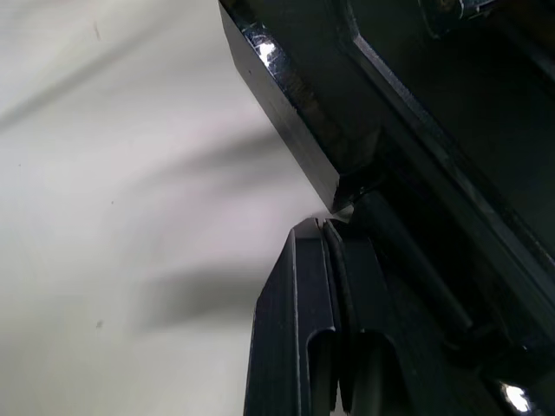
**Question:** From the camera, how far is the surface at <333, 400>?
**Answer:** 6.2 centimeters

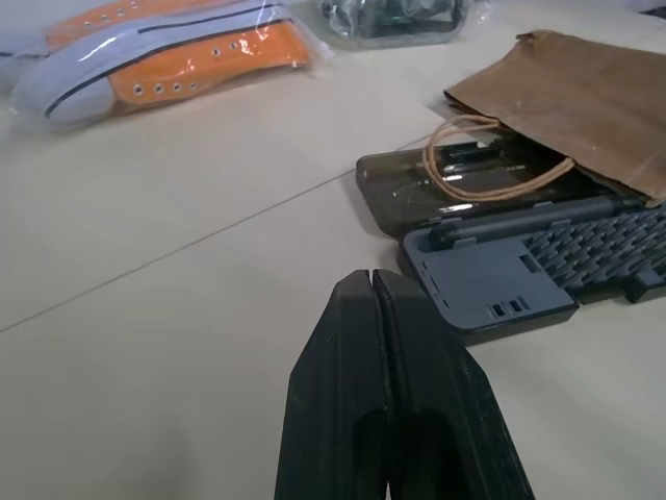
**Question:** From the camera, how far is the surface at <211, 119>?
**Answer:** 36.7 centimeters

